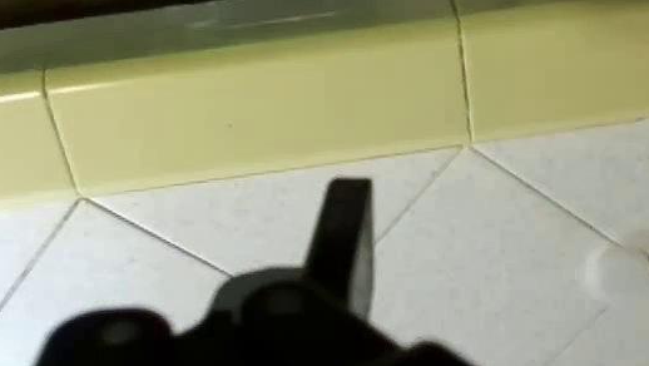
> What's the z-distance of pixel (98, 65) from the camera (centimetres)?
35.1
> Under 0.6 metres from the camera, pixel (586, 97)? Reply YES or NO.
YES.
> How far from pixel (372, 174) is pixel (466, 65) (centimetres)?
6.3
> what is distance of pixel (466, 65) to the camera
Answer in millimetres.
340
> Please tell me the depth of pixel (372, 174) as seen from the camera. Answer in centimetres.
37.4
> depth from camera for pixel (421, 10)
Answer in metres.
0.349
